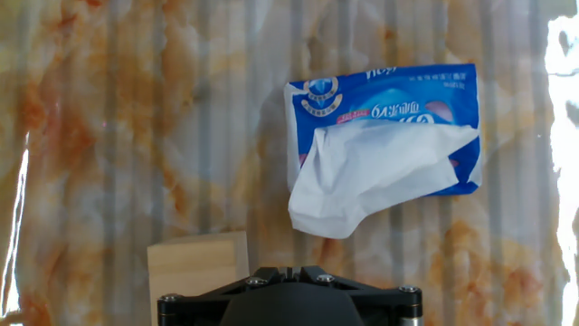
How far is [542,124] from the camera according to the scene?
1.112 feet

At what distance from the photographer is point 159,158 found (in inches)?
13.72

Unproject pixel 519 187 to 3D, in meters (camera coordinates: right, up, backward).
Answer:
(0.186, -0.016, -0.337)

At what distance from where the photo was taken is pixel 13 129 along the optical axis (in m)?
0.354

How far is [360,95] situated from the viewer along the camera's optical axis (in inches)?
11.47

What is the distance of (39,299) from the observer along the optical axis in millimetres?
343

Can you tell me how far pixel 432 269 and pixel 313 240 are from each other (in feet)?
0.328

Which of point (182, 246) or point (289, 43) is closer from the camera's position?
point (182, 246)

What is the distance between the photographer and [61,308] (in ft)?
1.122

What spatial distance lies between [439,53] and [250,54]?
0.526 feet

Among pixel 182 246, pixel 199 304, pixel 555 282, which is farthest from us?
pixel 555 282

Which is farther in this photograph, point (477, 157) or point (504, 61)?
point (504, 61)

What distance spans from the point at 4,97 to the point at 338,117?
29.4cm

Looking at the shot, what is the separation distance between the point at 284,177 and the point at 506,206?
18.3 centimetres

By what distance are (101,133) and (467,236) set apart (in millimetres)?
318

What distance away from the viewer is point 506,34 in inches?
13.57

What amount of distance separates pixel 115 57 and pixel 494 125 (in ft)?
1.072

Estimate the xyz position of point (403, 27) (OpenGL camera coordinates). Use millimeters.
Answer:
(93, 120, -348)

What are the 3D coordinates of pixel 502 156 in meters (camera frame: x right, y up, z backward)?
(0.173, 0.010, -0.339)

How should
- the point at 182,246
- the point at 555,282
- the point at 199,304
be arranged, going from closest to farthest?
the point at 199,304 → the point at 182,246 → the point at 555,282

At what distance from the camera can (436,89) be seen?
29.3 cm

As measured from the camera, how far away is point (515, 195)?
33.6 cm
